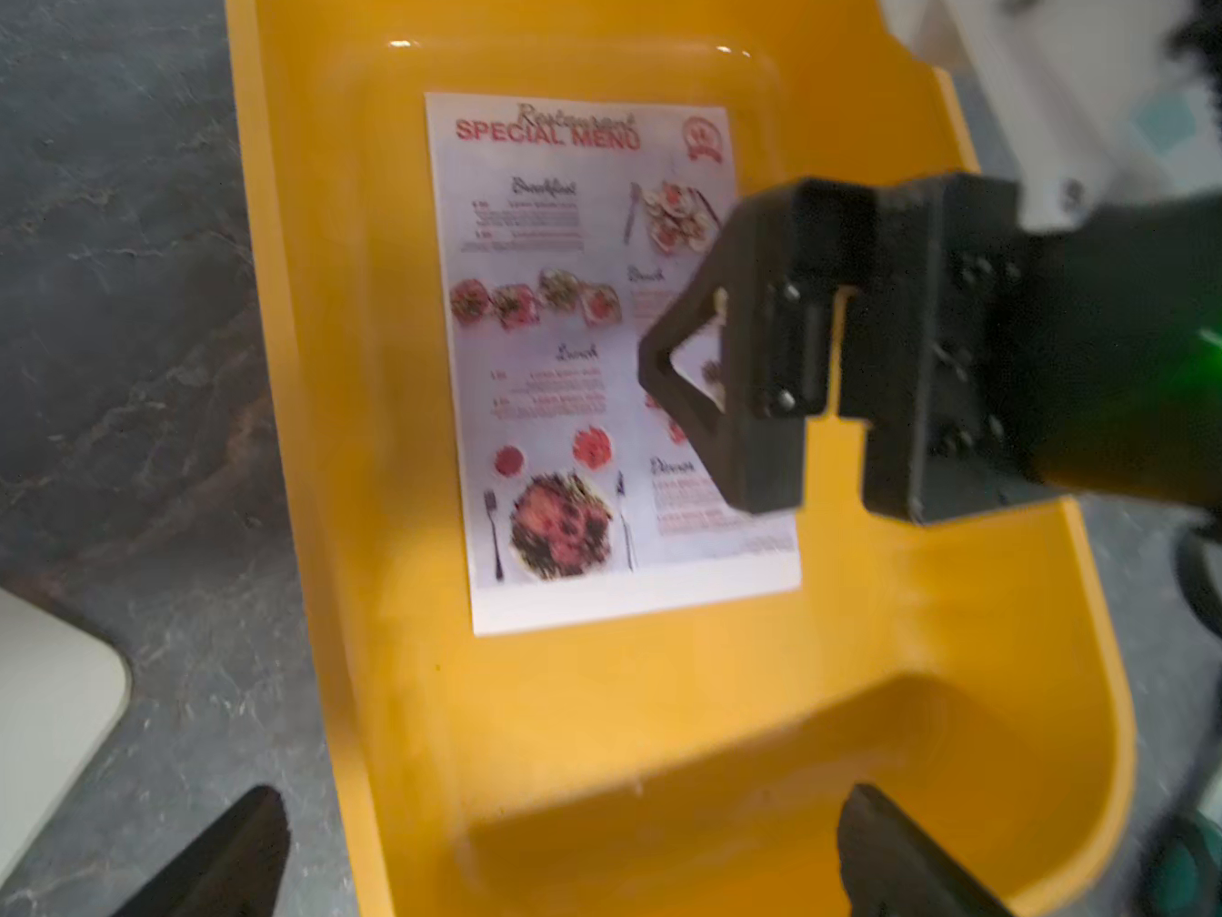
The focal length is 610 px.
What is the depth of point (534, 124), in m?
0.26
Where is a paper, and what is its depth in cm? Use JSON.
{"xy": [581, 198], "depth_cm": 26.3}
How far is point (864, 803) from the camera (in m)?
0.09
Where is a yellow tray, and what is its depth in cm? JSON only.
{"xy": [593, 785], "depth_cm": 22.5}
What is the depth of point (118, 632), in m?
0.20
